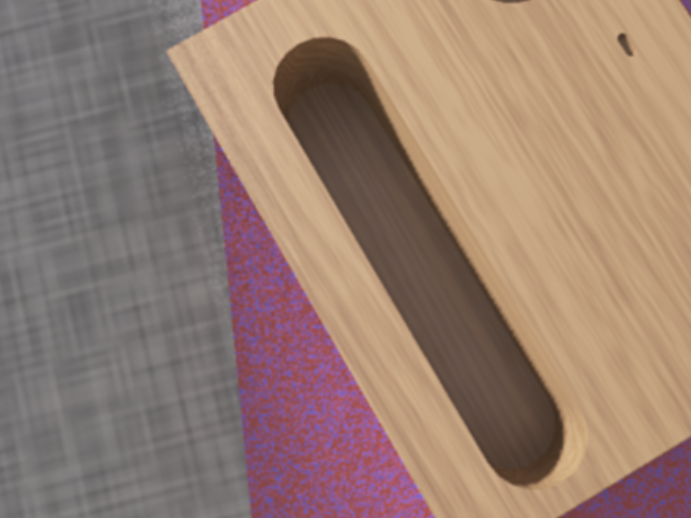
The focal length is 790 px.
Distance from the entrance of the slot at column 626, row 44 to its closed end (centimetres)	0.4 centimeters
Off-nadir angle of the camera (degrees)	8°
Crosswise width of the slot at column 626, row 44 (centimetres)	0.4 centimeters
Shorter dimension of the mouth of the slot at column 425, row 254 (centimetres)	3.7 centimeters
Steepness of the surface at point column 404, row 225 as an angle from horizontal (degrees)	0°
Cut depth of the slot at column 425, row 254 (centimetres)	4.9 centimeters
